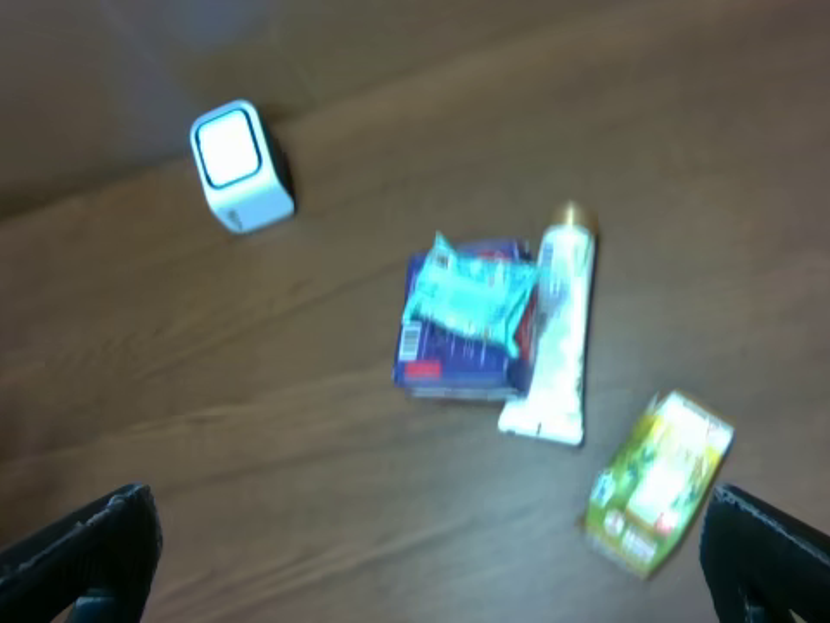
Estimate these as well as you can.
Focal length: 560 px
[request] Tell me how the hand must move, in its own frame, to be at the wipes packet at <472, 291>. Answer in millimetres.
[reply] right 36 mm, then down 113 mm, then forward 368 mm
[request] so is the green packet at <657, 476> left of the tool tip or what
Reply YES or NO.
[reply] NO
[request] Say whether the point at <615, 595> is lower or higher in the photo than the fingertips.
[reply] lower
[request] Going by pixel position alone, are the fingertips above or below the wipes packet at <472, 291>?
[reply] below
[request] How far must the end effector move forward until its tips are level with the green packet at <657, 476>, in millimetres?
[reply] 259 mm
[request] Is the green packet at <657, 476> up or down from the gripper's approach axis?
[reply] down
